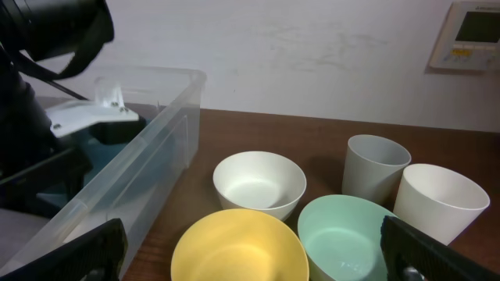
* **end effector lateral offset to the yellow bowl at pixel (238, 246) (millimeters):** 11 left
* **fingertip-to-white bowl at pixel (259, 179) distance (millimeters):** 287
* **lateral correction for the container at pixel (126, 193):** left
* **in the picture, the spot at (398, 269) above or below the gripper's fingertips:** below
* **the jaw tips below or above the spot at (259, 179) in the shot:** below
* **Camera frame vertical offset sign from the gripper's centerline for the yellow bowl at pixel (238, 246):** down
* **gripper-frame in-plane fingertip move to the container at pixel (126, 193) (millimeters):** 112 left, 70 down
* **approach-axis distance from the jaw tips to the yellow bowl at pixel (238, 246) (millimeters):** 133
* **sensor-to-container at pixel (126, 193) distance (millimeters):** 230
